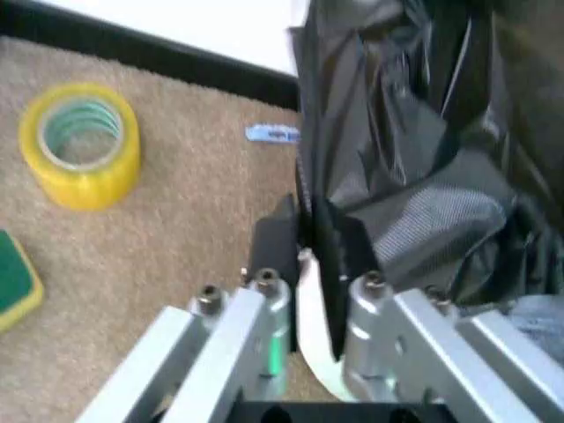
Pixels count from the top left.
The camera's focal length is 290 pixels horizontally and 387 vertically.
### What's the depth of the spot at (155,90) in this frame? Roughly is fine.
44 centimetres.

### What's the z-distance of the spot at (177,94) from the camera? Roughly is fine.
45 centimetres.

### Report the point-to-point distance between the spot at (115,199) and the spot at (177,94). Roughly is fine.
17 centimetres.

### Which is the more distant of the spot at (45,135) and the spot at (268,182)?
The spot at (268,182).

